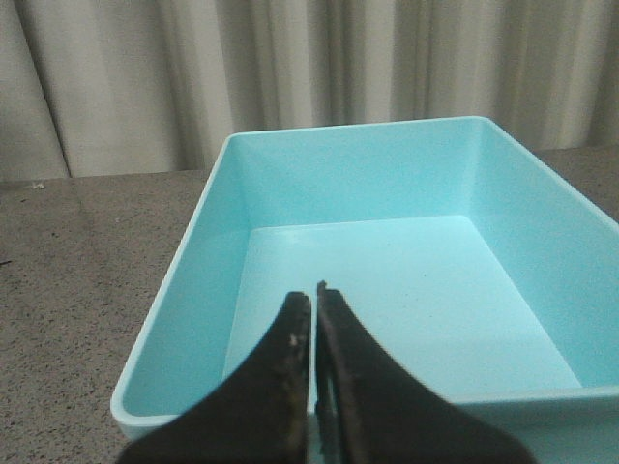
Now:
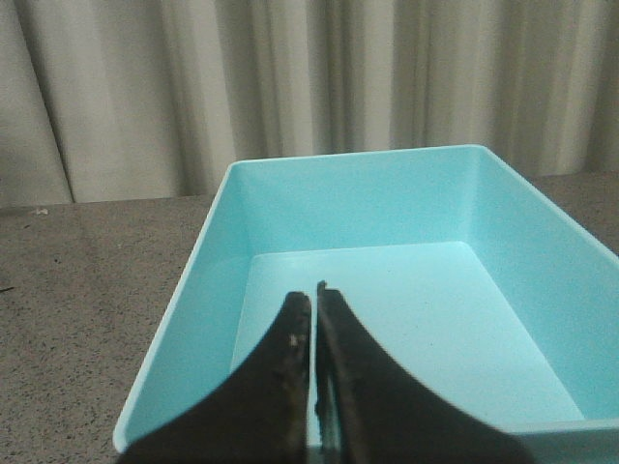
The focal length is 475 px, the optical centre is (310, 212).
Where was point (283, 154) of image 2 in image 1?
[282, 126]
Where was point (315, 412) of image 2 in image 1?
moved
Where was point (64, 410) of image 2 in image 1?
[63, 381]
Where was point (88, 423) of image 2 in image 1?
[88, 394]
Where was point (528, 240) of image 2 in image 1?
[530, 212]
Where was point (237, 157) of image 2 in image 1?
[235, 130]
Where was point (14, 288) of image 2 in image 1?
[11, 262]
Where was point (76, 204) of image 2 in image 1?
[73, 178]
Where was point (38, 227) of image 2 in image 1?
[35, 201]
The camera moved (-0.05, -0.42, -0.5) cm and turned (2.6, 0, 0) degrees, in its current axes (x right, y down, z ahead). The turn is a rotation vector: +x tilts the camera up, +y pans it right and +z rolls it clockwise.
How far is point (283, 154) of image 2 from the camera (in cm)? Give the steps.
In image 1: (282, 126)
Lens distortion: small
Without the rotation = (282, 126) rotated by (-2.6, 0, 0) degrees = (282, 148)
Shift in y = 148 - 154 = -6 px, too small to triangulate
Estimated depth ≈ 65.9 cm
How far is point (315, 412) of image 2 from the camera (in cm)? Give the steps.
In image 1: it moved, so can't triangulate
Estimated depth ≈ 10.2 cm
